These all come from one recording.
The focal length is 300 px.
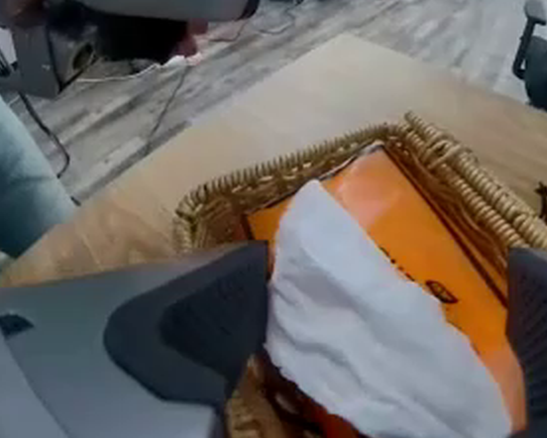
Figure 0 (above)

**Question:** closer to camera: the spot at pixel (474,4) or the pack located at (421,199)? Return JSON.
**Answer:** {"answer": "pack located at (421,199)"}

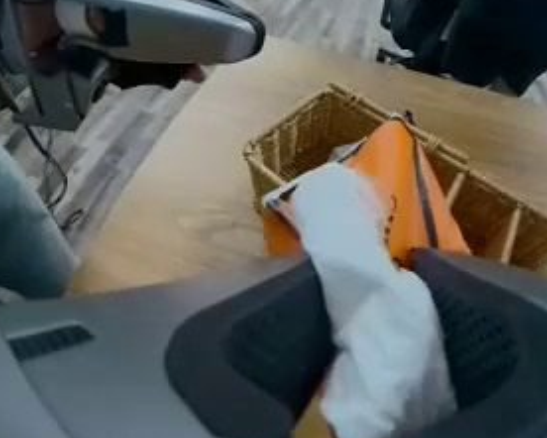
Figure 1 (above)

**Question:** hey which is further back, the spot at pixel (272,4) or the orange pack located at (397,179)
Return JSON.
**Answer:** {"answer": "spot at pixel (272,4)"}

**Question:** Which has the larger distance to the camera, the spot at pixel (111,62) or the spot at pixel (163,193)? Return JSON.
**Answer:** {"answer": "spot at pixel (163,193)"}

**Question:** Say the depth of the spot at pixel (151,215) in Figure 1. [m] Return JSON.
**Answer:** {"answer_m": 0.3}

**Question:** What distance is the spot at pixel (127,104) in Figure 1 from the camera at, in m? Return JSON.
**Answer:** {"answer_m": 1.5}

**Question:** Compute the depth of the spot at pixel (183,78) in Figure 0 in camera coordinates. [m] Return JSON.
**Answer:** {"answer_m": 1.7}

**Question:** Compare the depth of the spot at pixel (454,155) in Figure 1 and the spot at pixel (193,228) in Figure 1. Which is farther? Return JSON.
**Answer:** {"answer": "spot at pixel (193,228) in Figure 1"}

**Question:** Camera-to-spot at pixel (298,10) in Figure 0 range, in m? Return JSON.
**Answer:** {"answer_m": 2.0}

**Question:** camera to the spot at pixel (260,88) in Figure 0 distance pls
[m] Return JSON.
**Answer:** {"answer_m": 0.3}

